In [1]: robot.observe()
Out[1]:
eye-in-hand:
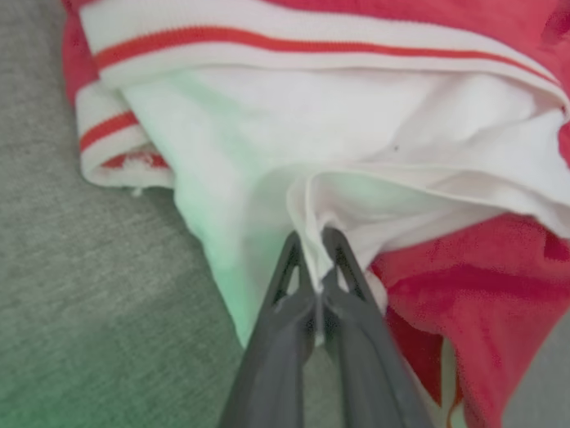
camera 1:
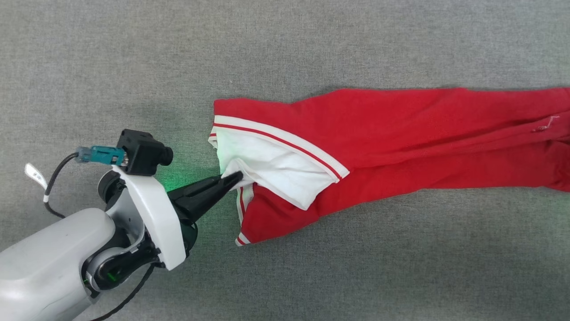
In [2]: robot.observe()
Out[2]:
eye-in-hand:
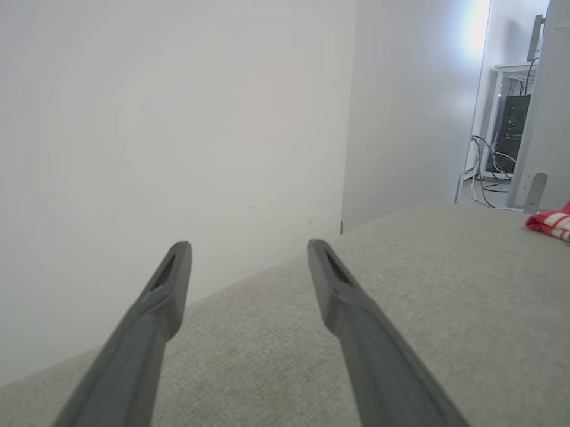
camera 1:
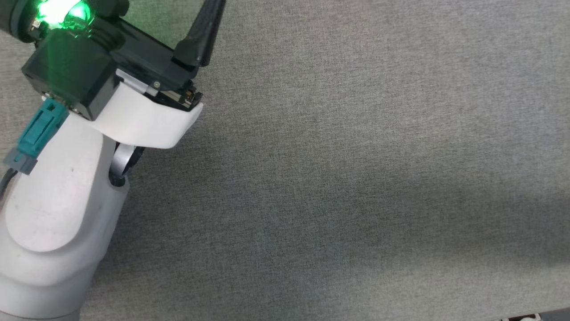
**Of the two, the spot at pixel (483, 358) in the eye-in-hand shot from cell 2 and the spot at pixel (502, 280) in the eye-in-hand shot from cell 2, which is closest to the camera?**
The spot at pixel (483, 358) in the eye-in-hand shot from cell 2

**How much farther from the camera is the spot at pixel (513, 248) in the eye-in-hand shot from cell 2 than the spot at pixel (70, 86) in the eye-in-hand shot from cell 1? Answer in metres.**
0.230 metres

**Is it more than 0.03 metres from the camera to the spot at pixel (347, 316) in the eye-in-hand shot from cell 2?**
Yes

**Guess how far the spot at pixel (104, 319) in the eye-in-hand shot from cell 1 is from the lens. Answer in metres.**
0.102 metres

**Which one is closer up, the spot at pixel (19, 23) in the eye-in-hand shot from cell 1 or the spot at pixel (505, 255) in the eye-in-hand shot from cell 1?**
The spot at pixel (19, 23) in the eye-in-hand shot from cell 1

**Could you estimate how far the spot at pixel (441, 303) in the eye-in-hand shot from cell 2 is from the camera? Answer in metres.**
0.234 metres

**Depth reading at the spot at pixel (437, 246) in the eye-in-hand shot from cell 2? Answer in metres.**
0.338 metres

